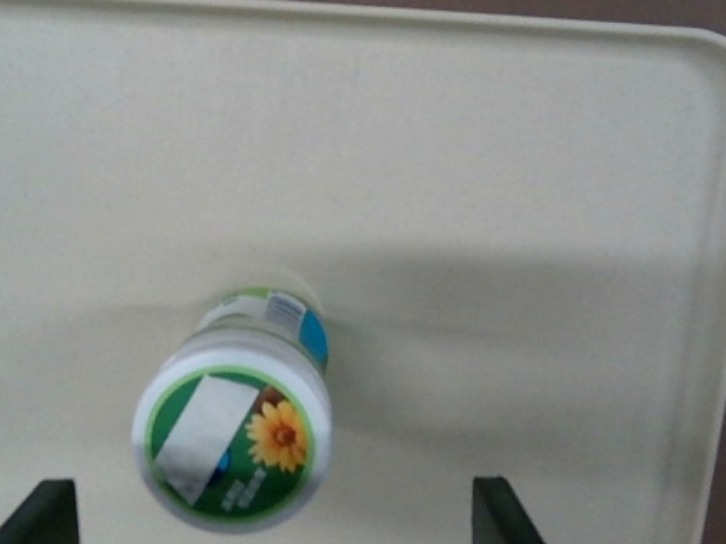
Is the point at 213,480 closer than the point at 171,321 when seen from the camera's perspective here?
Yes

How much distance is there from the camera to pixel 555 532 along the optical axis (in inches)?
11.15

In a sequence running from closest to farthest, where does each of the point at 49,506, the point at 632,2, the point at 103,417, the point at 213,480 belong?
the point at 49,506, the point at 213,480, the point at 632,2, the point at 103,417

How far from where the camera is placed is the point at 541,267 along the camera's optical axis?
26.2 cm

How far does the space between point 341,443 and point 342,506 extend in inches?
1.09

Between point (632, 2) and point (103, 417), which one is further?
point (103, 417)

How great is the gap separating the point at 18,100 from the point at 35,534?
181 mm

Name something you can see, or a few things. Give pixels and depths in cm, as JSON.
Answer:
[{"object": "green gum", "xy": [234, 429], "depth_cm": 18.1}]

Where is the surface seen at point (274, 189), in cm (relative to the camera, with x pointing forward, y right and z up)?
(25.1, -3.3, 3.1)

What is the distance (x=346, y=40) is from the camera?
24.2 centimetres

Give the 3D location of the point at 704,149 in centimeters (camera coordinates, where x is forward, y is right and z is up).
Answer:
(25.5, 12.6, 4.6)

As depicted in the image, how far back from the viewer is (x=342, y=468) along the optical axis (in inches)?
10.80

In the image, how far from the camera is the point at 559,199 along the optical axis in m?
0.257

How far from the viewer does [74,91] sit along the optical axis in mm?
240

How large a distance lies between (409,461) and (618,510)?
0.088 m

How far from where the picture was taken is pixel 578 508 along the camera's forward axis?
0.924ft

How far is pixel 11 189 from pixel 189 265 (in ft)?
0.241

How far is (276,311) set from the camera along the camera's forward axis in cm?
23.9
